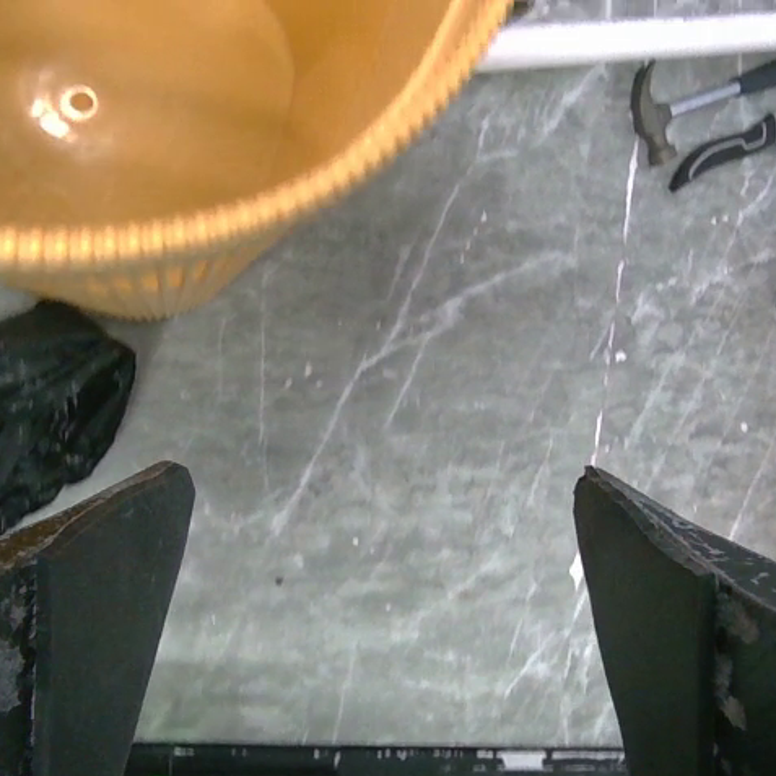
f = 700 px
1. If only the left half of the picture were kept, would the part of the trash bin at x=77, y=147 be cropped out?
no
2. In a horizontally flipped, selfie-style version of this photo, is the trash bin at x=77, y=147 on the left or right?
right
